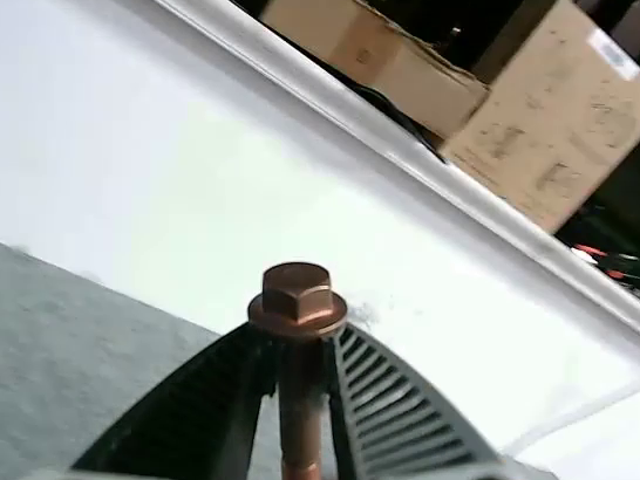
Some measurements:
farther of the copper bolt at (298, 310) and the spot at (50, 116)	The spot at (50, 116).
